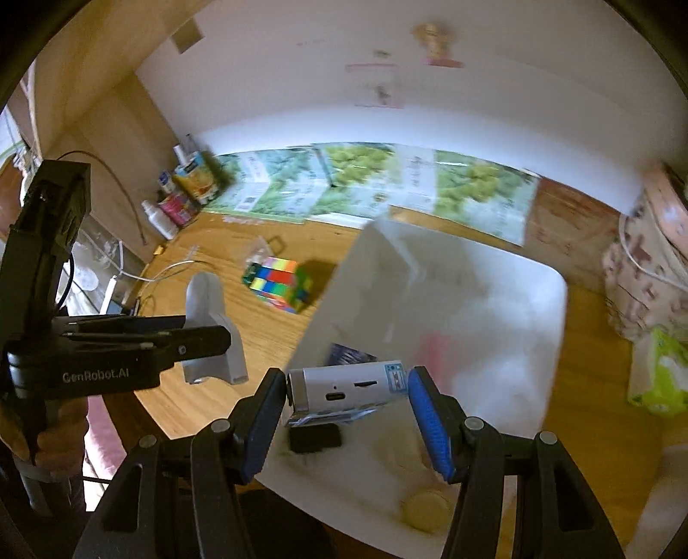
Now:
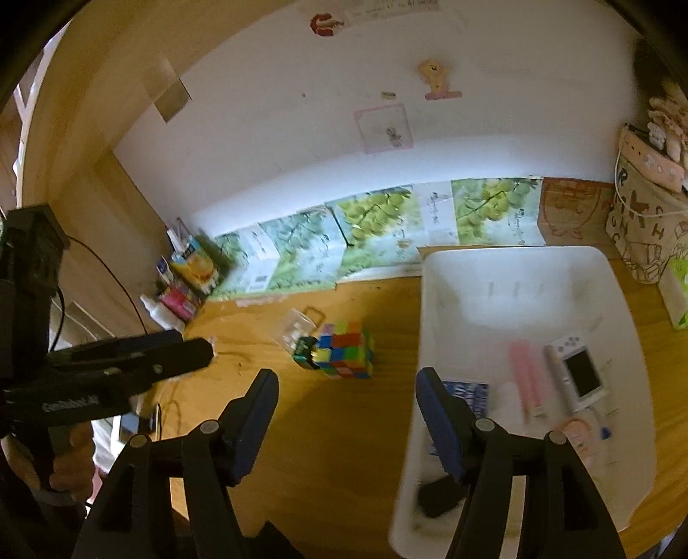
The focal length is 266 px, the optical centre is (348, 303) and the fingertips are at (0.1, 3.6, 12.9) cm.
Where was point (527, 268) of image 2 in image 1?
[475, 265]
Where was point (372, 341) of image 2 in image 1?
[309, 282]
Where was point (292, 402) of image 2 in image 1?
[232, 316]
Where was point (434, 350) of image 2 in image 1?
[353, 309]
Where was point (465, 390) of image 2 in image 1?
[353, 357]
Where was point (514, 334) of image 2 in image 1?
[440, 325]
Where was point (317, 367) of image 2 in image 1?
[254, 292]
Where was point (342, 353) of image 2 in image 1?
[272, 286]
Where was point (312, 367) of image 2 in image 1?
[251, 291]
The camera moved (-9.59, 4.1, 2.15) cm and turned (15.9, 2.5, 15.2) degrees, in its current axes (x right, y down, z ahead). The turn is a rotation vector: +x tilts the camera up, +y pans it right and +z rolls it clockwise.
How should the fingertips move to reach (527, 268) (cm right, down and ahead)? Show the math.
Same point in image 1: (475, 265)
Lens distortion: too large to triangulate
Depth by eye ~ 26.8 cm
Right of the camera ~ 21.8 cm
Down from the camera ~ -4.3 cm
From the fingertips = (right, down, depth) - fingertips = (21.8, -4.3, 26.8) - (0.1, 3.6, 12.9) = (21.7, -7.9, 13.9) cm
Between the fingers? no
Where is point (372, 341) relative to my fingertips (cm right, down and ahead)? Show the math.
Same point in image 1: (309, 282)
Lens distortion: small
Corrected for the turn = (309, 282) rotated by (-15.9, -2.5, -15.2) degrees = (302, 369)
Parallax in x = 302 - 372 = -70 px
Pixels from centre = 302 - 348 = -46 px
Depth = (focal length * move right - pixels from centre * move ahead) / parallax = (266 * (-9.59) - (-46) * 2.15) / (-70) = (-2550.94 - (-98.9)) / (-70) = -2452.04 / (-70) = 35.0 cm
Right of the camera = (x - centre x) * depth / focal length = (372 - 348) * 35.0 / 266 = 3.2 cm
Down from the camera = (y - centre y) * depth / focal length = (341 - 303) * 35.0 / 266 = 5.0 cm
From the fingertips = (right, down, depth) - fingertips = (3.2, 5.0, 35.0) - (0.1, 3.6, 12.9) = (3.1, 1.4, 22.1) cm
Between the fingers? no
